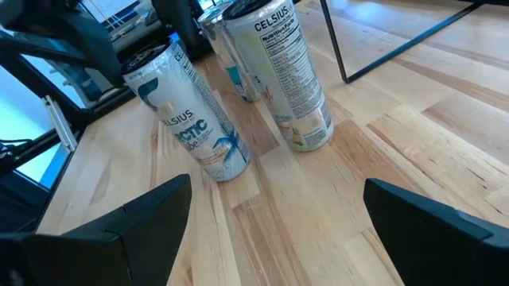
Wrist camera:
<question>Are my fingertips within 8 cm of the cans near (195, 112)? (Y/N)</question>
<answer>N.</answer>
